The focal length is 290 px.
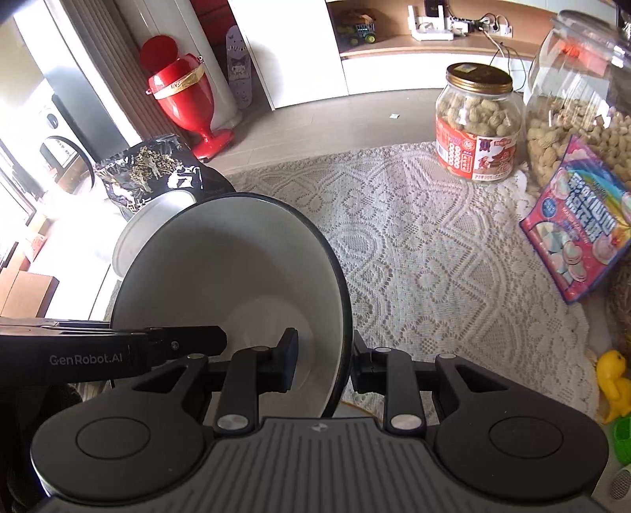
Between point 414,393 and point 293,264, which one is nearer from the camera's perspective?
point 414,393

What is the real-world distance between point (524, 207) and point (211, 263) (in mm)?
368

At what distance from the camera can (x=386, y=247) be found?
13.15 inches

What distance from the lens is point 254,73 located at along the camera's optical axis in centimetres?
156.4

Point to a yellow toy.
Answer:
[613, 383]

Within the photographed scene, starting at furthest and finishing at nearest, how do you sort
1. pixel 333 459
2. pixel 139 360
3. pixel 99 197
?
1. pixel 99 197
2. pixel 139 360
3. pixel 333 459

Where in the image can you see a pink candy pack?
(580, 221)

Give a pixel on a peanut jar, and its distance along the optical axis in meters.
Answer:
[477, 122], 0.293 meters

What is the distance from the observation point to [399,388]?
0.070m

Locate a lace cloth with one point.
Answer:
(434, 268)

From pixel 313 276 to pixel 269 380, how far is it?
5.7cm

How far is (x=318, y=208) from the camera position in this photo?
1.308ft

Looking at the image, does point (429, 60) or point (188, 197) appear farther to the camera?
point (429, 60)

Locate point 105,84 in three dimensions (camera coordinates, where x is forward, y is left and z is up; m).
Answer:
(0.880, 0.983, 0.832)

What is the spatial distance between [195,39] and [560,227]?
66.02 inches

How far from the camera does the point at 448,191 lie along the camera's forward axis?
0.360 metres

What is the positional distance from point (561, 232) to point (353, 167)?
0.306m

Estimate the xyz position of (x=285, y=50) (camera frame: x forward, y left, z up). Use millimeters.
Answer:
(1228, 177, 1120)

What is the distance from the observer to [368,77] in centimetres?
133.4

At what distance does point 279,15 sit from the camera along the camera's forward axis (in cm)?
105.0

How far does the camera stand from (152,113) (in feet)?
3.908
